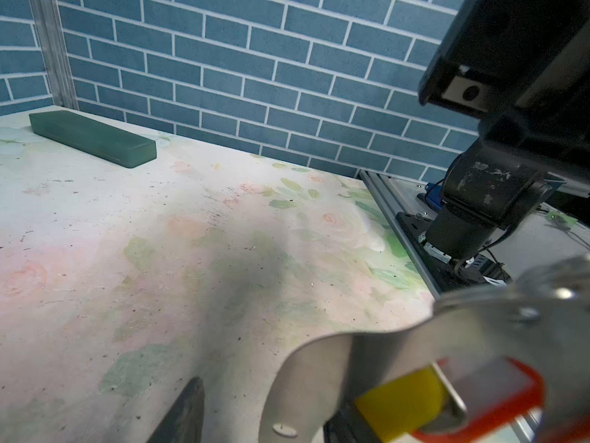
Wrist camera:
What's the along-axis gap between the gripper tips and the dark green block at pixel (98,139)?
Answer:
Roughly 354mm.
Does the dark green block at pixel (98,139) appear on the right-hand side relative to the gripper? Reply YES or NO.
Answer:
NO.
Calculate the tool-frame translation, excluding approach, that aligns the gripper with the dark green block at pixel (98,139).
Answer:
Left: 245mm, up: 49mm.
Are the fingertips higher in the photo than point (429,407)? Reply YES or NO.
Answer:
YES.
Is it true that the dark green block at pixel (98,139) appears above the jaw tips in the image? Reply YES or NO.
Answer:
YES.
